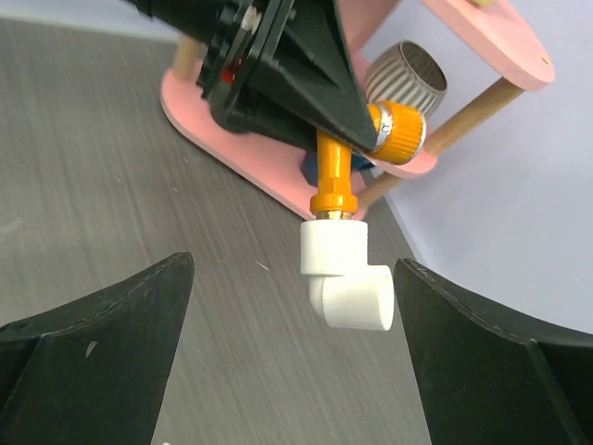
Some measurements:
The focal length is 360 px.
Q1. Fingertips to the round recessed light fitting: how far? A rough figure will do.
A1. Can't see any round recessed light fitting.

Q2. Say whether the white elbow pipe fitting located at (347, 278) is left of the gripper. True or false?
A2. False.

